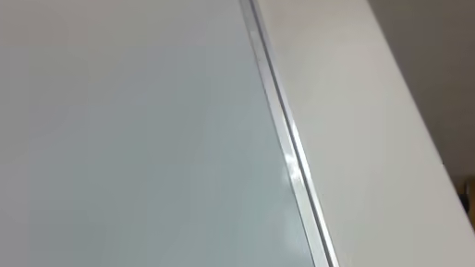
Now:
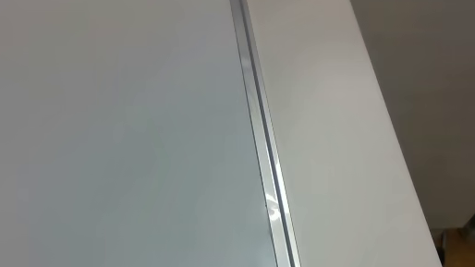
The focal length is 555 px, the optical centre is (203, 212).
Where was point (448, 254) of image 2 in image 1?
[472, 201]
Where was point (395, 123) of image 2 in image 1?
[407, 75]
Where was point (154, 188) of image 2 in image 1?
[177, 165]
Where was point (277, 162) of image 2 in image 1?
[293, 123]
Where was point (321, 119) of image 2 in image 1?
[333, 80]
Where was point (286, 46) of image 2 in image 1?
[292, 10]
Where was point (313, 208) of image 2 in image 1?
[333, 168]
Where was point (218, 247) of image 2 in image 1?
[244, 215]
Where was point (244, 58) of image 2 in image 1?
[252, 31]
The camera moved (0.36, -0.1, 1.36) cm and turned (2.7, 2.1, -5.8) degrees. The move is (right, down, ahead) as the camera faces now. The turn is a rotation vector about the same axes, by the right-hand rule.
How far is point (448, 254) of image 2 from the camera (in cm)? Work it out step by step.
In image 1: (472, 201)
Lens distortion: small
With the camera's turn undone = (472, 201) rotated by (-2.7, -2.1, 5.8) degrees = (446, 253)
Disparity in x = 446 - 448 = -2 px, too small to triangulate
Depth by eye ~ 117.4 cm
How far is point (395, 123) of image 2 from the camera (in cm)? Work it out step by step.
In image 1: (407, 75)
Lens distortion: small
With the camera's turn undone = (407, 75) rotated by (-2.7, -2.1, 5.8) degrees = (394, 124)
Disparity in x = 394 - 395 = -1 px, too small to triangulate
Depth by eye ~ 89.2 cm
